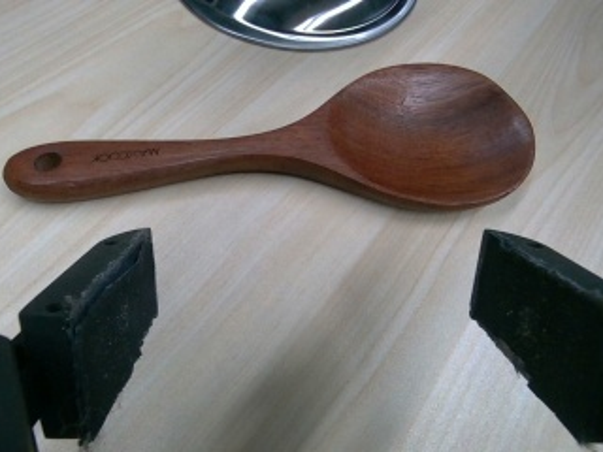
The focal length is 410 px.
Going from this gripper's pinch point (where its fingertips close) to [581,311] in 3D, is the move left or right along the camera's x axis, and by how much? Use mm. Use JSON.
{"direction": "right", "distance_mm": 43}

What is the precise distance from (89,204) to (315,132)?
0.309 feet

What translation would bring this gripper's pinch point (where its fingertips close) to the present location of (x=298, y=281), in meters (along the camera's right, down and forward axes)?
(-0.004, 0.013, 0.039)

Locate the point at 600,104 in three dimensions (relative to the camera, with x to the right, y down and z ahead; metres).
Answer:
(0.153, -0.063, 0.217)

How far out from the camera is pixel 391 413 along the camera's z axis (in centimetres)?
13.7

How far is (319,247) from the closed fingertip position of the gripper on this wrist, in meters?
0.047

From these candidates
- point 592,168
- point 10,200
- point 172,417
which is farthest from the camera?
point 592,168

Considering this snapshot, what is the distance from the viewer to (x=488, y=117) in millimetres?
186

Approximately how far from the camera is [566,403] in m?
0.073

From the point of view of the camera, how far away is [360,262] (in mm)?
160

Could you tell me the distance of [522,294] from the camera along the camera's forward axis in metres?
0.082

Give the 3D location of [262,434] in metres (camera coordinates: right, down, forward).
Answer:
(-0.012, 0.066, 0.129)

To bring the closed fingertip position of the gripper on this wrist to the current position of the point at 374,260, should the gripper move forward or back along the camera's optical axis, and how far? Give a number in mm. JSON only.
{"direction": "forward", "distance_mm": 47}

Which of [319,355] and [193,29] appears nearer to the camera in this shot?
[319,355]

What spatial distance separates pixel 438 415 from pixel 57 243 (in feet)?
0.485

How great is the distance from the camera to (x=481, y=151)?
0.593ft

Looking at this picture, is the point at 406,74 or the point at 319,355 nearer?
the point at 319,355

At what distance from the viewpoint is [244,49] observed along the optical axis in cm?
20.4

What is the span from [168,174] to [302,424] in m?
0.102

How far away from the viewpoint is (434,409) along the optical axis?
0.139 meters

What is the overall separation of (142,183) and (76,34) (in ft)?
0.332

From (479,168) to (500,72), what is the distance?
0.078 m

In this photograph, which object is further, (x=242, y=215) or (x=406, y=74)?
(x=406, y=74)

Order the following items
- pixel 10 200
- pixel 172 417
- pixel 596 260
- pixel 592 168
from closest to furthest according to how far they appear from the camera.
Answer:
pixel 172 417 < pixel 10 200 < pixel 596 260 < pixel 592 168

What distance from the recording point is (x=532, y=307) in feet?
0.262

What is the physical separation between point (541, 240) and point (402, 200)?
0.210ft

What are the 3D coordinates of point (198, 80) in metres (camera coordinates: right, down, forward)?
(-0.049, -0.069, 0.192)
